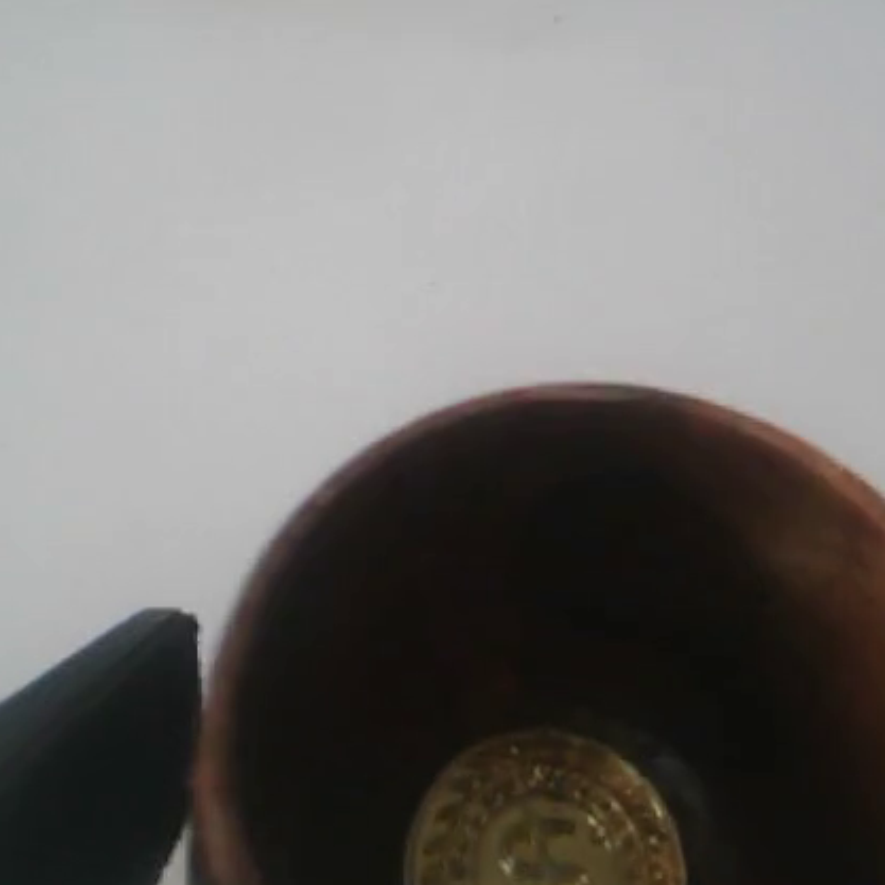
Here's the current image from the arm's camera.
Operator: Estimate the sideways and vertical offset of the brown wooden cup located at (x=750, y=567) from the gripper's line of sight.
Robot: 2 cm right, 2 cm up
